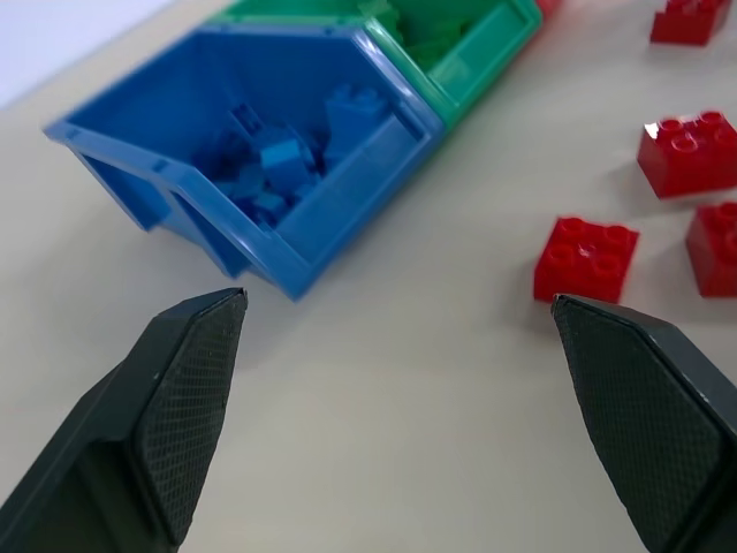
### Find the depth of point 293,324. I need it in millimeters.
207 mm

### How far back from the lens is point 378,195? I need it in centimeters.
21.2 cm

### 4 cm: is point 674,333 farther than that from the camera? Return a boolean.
true

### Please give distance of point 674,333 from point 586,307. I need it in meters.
0.018 m

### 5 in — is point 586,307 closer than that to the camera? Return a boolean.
true

